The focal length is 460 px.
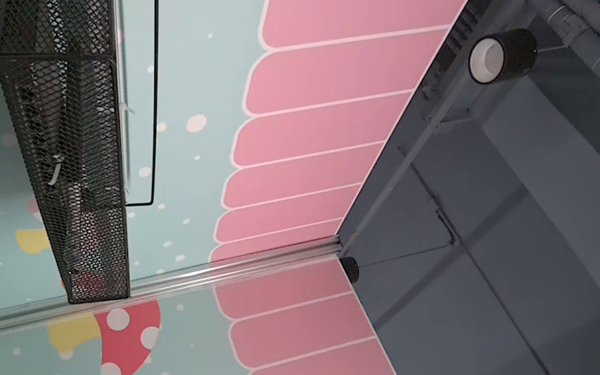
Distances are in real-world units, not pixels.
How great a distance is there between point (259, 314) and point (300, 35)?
0.545 metres

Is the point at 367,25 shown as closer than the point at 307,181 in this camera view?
Yes

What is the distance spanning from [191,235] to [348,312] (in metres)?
0.393

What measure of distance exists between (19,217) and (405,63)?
0.623 m

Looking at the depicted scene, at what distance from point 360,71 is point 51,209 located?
1.651 ft

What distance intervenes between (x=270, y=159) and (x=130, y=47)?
337 millimetres

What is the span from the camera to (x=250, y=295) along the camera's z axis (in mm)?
997

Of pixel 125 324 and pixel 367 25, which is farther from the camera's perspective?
pixel 125 324

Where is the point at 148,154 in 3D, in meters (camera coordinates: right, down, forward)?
(-0.218, -0.046, 0.650)

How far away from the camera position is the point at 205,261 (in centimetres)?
97.0

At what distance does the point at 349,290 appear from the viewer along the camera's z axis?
1082 millimetres

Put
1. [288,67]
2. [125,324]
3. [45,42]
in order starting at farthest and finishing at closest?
[125,324]
[288,67]
[45,42]

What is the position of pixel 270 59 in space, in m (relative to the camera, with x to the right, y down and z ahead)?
(-0.048, -0.156, 0.658)

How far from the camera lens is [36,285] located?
763 millimetres

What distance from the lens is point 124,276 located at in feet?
1.798

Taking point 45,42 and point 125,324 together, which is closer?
point 45,42

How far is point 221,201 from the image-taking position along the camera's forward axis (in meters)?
0.836

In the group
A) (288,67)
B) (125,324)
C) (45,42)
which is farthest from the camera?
(125,324)

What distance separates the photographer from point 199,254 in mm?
936

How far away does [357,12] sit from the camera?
0.673 m

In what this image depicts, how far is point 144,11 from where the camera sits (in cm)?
50.6

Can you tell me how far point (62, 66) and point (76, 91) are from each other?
0.019 meters

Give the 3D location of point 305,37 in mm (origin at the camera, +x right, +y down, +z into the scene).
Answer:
(-3, -178, 660)
